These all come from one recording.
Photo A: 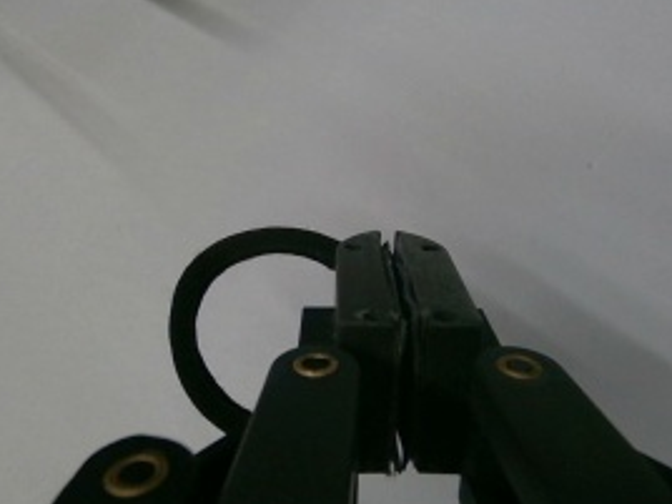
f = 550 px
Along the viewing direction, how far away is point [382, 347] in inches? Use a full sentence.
From the lens, point [382, 347] is about 2.9 inches away.

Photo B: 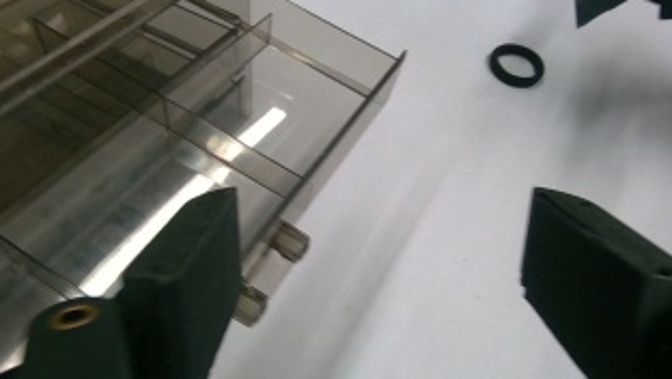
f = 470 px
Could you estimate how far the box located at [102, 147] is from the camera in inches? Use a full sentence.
By my estimate, the box located at [102, 147] is 7.5 inches from the camera.

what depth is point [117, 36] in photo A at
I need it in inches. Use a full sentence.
The depth at point [117, 36] in photo A is 9.8 inches.

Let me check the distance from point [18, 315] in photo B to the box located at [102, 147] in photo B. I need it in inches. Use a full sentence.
Point [18, 315] in photo B and the box located at [102, 147] in photo B are 2.9 inches apart.

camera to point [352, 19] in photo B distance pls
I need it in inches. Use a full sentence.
The distance from the camera to point [352, 19] in photo B is 14.8 inches.

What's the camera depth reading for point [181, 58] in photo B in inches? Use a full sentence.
From where the picture was taken, point [181, 58] in photo B is about 8.2 inches away.

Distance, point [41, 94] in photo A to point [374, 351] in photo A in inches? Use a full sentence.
The actual distance between point [41, 94] in photo A and point [374, 351] in photo A is close to 9.5 inches.

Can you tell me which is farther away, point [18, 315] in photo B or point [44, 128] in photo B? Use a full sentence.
Looking at point [18, 315] in photo B and point [44, 128] in photo B, the one further back is point [18, 315] in photo B.

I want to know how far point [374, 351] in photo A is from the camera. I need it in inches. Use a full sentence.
Relative to the camera, point [374, 351] in photo A sits at a depth of 2.9 inches.

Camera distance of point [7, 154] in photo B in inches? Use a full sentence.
Point [7, 154] in photo B appears at a camera distance of 6.0 inches.

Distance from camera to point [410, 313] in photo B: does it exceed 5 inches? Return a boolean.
true

